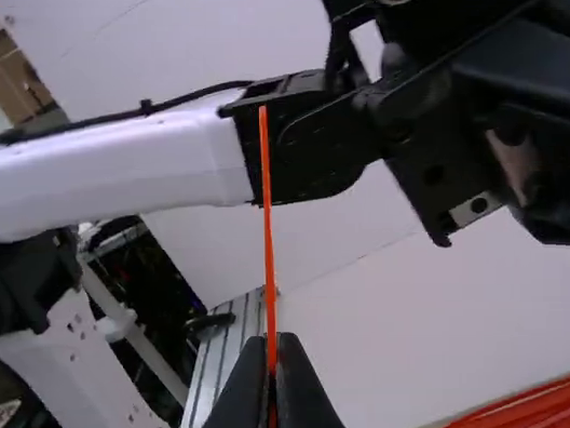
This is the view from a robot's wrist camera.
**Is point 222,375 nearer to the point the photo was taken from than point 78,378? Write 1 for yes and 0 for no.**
0

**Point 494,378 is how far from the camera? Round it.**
About 51 cm

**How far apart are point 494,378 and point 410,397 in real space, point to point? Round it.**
About 10 cm

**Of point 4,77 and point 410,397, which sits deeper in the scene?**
Point 4,77

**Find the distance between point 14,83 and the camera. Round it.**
About 247 cm

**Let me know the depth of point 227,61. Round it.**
About 71 cm

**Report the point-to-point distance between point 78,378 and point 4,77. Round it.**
About 280 cm

